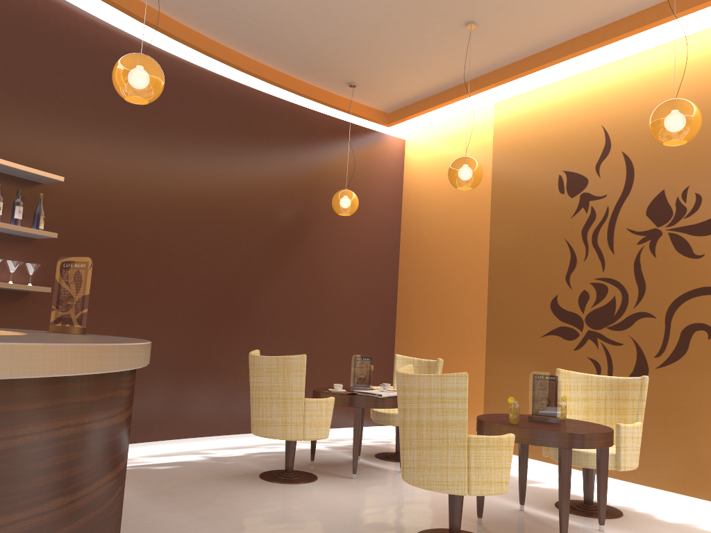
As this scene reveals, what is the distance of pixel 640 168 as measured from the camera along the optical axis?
5.42m

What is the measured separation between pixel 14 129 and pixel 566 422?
4605 millimetres

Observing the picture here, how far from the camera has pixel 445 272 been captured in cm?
724

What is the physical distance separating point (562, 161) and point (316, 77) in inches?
110

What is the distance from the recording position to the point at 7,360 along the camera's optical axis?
67.0 inches

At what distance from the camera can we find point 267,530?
3.67m

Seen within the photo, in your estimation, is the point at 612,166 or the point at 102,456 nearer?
the point at 102,456

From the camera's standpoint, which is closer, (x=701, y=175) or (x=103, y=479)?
(x=103, y=479)

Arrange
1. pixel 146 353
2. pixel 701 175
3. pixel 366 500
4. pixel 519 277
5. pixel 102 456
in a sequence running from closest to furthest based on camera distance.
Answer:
pixel 102 456 → pixel 146 353 → pixel 366 500 → pixel 701 175 → pixel 519 277

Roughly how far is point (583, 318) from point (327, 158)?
344 centimetres

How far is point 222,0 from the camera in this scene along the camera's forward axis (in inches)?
210

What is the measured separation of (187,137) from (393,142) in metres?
2.90

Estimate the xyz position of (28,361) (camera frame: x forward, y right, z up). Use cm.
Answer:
(176, -94, -27)

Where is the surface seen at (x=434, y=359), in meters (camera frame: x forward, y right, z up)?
(7.22, 0.92, -1.09)

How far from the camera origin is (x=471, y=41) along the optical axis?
5806mm

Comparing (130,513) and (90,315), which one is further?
(90,315)

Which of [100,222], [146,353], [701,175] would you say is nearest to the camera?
[146,353]

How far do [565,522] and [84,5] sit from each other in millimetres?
5477

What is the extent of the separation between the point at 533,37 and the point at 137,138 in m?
3.76

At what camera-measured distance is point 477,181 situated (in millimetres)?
5237

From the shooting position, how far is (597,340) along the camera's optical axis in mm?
5565

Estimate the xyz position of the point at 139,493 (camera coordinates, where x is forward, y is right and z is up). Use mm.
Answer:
(4296, -1504, -1586)

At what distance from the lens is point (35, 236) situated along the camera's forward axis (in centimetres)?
473
